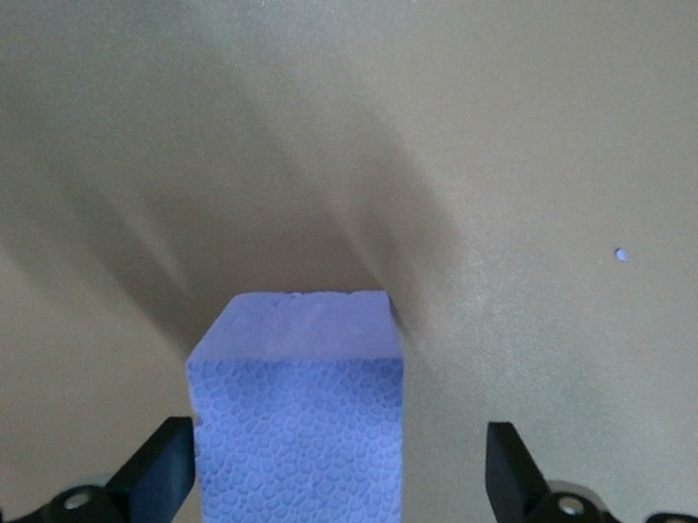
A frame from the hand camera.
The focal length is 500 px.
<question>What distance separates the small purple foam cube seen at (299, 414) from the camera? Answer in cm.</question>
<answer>13.8</answer>
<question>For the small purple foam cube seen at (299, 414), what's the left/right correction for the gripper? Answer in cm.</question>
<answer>1.0 to the left</answer>
